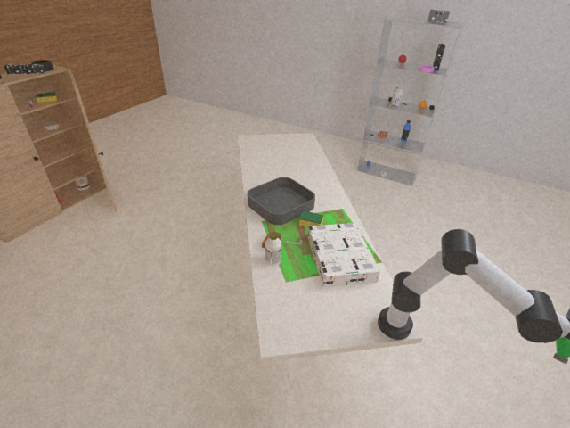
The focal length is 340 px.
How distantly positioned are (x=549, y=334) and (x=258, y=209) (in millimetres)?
1104

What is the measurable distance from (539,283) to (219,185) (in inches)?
93.68

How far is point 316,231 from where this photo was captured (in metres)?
1.404

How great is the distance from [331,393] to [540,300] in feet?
3.412

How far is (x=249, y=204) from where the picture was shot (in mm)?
1607

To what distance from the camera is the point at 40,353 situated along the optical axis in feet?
5.385

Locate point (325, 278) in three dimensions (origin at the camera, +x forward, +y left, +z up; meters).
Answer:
(1.212, -0.144, -0.229)

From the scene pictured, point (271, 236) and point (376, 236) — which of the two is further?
point (376, 236)

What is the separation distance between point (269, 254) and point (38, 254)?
1753 millimetres

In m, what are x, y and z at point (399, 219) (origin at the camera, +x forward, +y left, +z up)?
(2.607, -0.874, -0.044)

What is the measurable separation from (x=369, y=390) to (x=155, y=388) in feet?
3.168

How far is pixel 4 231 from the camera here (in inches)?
86.90

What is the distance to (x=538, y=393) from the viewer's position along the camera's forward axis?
1574 millimetres

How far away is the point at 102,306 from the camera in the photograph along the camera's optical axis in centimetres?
187.3

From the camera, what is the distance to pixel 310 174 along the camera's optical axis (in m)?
1.893

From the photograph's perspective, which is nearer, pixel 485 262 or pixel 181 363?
pixel 485 262

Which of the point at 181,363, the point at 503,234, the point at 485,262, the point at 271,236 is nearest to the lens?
the point at 485,262

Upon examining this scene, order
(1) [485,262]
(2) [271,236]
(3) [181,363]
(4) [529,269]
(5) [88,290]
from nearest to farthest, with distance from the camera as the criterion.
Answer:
(1) [485,262]
(2) [271,236]
(3) [181,363]
(5) [88,290]
(4) [529,269]

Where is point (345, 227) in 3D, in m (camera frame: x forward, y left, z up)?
(1.430, -0.252, -0.058)

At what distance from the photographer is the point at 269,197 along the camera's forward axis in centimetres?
168.8

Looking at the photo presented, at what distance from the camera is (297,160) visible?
2013mm

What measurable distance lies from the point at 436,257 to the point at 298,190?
90.1 centimetres
